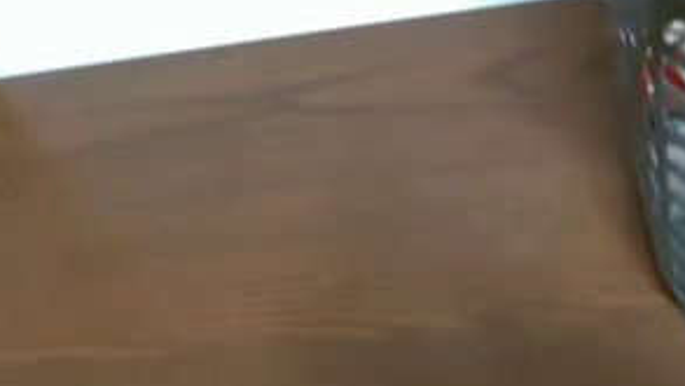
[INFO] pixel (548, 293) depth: 483 mm
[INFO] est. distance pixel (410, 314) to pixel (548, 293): 92 mm
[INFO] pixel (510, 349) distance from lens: 463 mm
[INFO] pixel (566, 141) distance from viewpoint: 571 mm
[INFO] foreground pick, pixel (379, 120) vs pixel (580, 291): pixel (580, 291)
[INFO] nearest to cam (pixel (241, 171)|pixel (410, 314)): pixel (410, 314)
